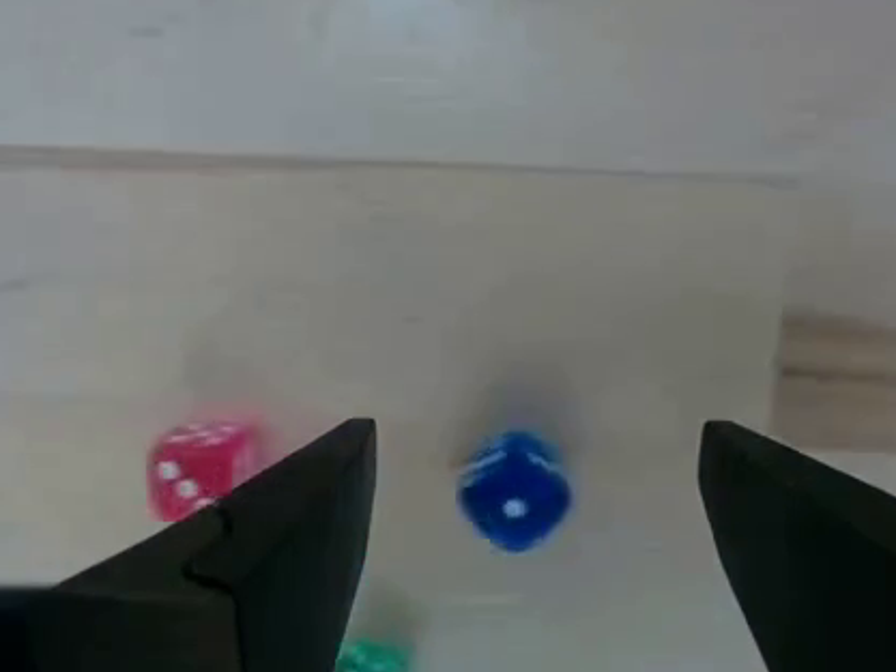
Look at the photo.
Would a rightward swipe starting at the small red die near <198, 466>, as seen by the camera, head toward the small blue plastic die near <516, 490>?

yes

Starting your eye at the small blue plastic die near <516, 490> in the image and moving it to the small red die near <198, 466>, does your gaze move right or left?

left

